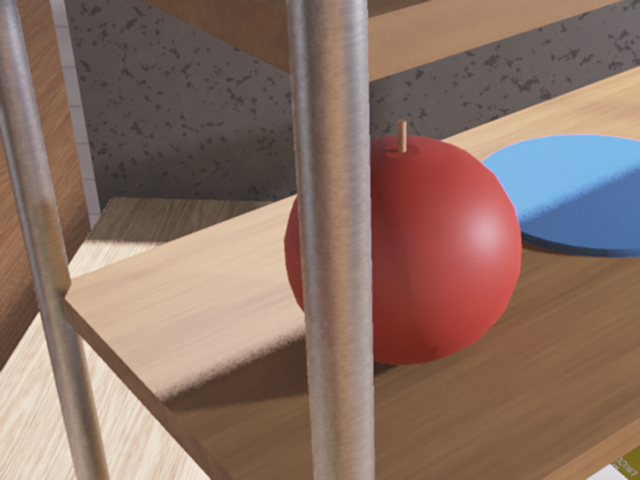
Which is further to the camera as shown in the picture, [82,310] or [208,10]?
[82,310]

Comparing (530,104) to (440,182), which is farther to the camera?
(530,104)

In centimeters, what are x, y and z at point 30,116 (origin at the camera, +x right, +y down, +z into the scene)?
(-10.0, -4.3, 35.0)

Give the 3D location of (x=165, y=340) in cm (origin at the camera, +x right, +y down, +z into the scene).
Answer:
(-5.4, 3.5, 35.8)

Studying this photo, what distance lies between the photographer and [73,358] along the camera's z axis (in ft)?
1.319

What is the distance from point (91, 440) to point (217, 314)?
0.098 m

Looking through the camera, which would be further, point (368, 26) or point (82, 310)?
point (82, 310)

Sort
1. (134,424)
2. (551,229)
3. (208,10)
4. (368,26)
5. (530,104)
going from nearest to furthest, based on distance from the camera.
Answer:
1. (368,26)
2. (208,10)
3. (551,229)
4. (134,424)
5. (530,104)

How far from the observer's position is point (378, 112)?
734mm

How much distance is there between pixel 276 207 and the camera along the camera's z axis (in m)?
0.438

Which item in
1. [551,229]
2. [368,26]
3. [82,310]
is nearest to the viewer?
[368,26]

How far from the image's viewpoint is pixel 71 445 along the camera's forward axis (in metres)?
0.426

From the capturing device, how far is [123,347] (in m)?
0.355

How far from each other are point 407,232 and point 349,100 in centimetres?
12.1

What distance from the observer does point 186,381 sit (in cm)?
33.7

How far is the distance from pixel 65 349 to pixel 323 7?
262 mm

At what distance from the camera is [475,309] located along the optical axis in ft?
1.011

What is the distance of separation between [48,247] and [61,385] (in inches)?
2.55

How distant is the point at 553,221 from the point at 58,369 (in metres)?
0.207

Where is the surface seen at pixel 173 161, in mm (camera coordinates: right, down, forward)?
(-112, -60, 776)

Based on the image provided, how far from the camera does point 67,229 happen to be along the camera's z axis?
219.3cm

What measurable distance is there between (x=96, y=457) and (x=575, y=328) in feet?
0.683

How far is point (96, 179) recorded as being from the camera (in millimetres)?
794
